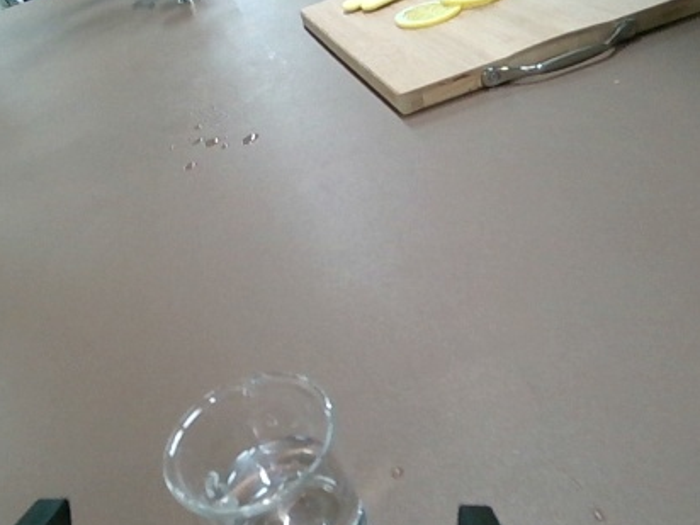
- less depth (the spot at (403, 459) vs the spot at (135, 333)): spot at (403, 459)
- the spot at (201, 311) camera depth (meters): 0.328
- closer to viewer the spot at (272, 245) vs the spot at (313, 488): spot at (313, 488)
- the spot at (383, 508) distance from lens (meters): 0.212
- the spot at (282, 318) camera range (meters): 0.308
